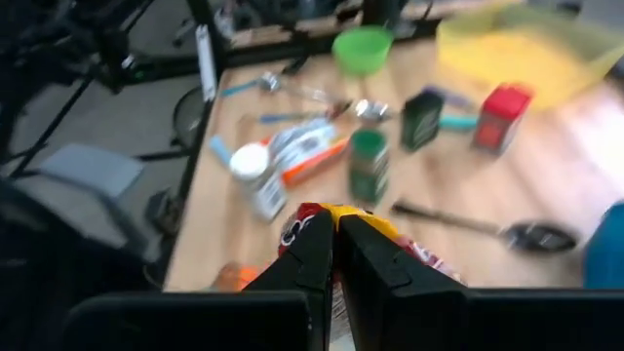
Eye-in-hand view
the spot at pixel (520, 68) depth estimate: 594mm
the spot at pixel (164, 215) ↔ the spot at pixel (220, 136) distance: 201mm
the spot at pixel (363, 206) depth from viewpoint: 448mm
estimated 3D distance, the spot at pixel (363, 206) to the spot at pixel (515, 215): 196mm
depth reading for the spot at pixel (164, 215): 432mm
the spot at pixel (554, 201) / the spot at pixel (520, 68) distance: 307mm
